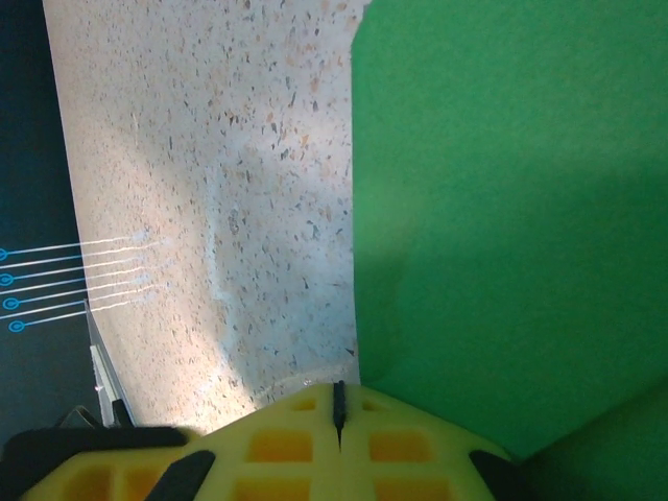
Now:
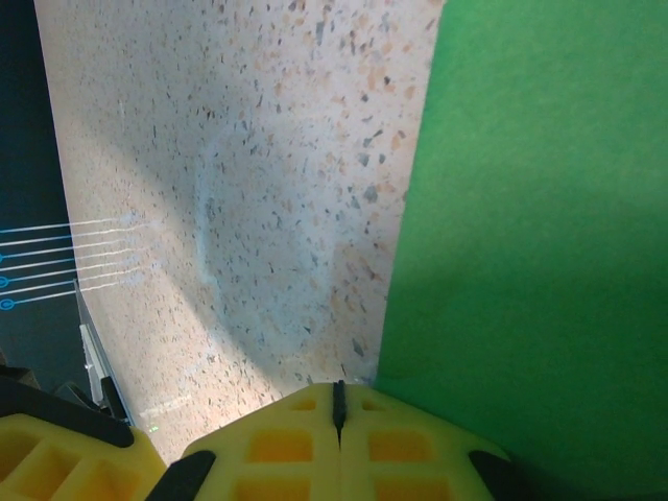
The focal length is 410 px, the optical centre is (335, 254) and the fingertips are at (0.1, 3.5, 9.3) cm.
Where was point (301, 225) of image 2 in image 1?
[342, 235]
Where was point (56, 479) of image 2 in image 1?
out of view
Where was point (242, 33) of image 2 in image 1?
[272, 28]
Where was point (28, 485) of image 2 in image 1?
out of view
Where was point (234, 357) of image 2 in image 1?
[260, 381]
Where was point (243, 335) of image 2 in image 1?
[271, 357]
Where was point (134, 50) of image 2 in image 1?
[148, 60]
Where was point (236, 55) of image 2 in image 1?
[264, 53]
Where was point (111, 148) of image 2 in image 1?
[123, 164]
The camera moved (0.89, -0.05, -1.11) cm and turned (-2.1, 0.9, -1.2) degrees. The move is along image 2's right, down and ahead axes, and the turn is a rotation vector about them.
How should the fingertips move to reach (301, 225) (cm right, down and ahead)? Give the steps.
Same point in image 1: (342, 235)
Lens distortion: small
Corrected for the turn = (342, 235) rotated by (2.1, -0.9, 1.2) degrees = (336, 220)
Shift in x = 336 - 301 = 35 px
Pixels from centre = 336 - 335 = 1 px
Depth = (focal length * move right - pixels from centre * move ahead) / shift = (410 * 0.89 - 1 * (-1.11)) / 35 = (364.9 - (-1.11)) / 35 = 366.01 / 35 = 10.5 cm
Right of the camera = (x - centre x) * depth / focal length = (301 - 335) * 10.5 / 410 = -0.9 cm
Down from the camera = (y - centre y) * depth / focal length = (225 - 254) * 10.5 / 410 = -0.7 cm
Offset = (right, down, depth) - fingertips = (-0.9, -0.7, 10.5) - (0.1, 3.5, 9.3) = (-1.0, -4.2, 1.2) cm
Is that point where the fingertips would close? no
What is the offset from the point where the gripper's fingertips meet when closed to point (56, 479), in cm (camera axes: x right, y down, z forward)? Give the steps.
Same point in image 1: out of view, so can't triangulate
Depth by eye ≈ 8.7 cm
Right of the camera = (x - centre x) * depth / focal length = (56 - 335) * 8.7 / 410 = -5.9 cm
Down from the camera = (y - centre y) * depth / focal length = (479 - 254) * 8.7 / 410 = 4.8 cm
Offset = (right, down, depth) - fingertips = (-5.9, 4.8, 8.7) - (0.1, 3.5, 9.3) = (-6.0, 1.3, -0.6) cm
Is that point where the fingertips would close? no
